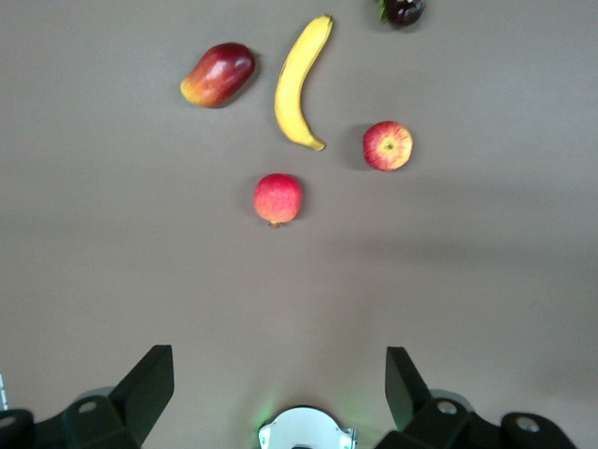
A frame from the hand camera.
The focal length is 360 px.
1. What's the distance from my viewpoint to point column 172, row 201?
It's roughly 0.636 meters from the lens.
2. Give the depth of point column 549, row 408 relative to the camera.
Looks like 0.686 meters.
3. Would you say point column 141, row 173 is behind point column 536, row 58, depth-wise, from the camera's view?
yes
4. Checking: how far is point column 283, row 116 from my camera right now?
The camera is 0.549 meters from point column 283, row 116.
5. how far away is point column 536, row 224 from the camera in this shot
The depth is 0.596 meters.
